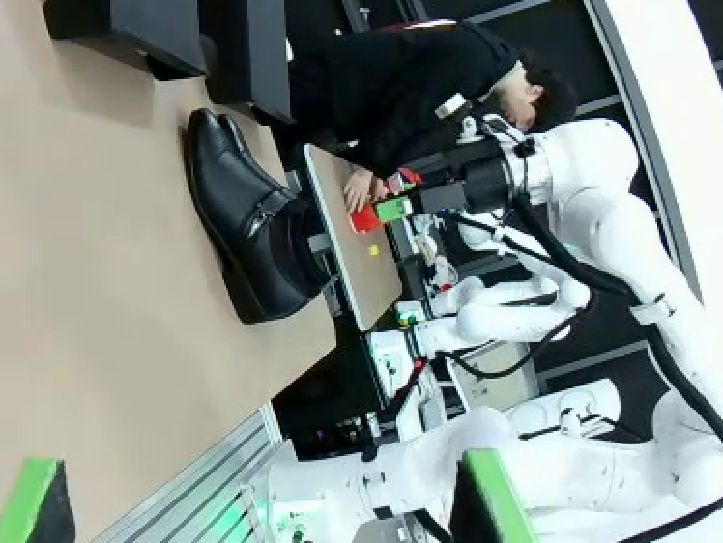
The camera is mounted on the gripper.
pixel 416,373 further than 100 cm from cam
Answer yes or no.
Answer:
Yes.
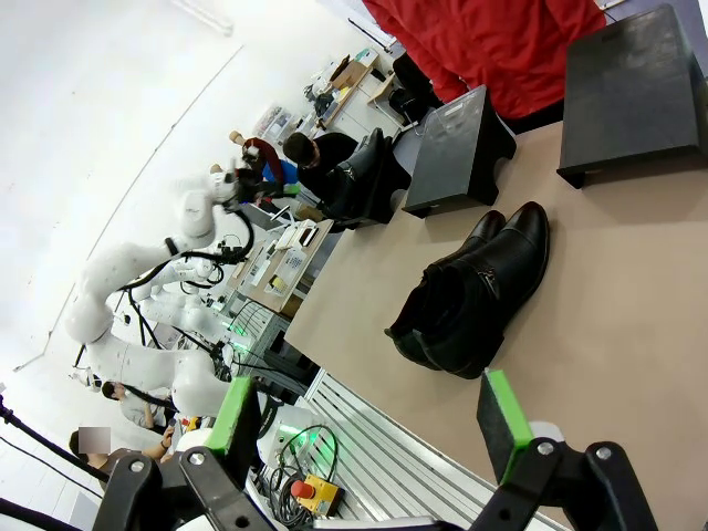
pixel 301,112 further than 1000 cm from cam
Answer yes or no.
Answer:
No.
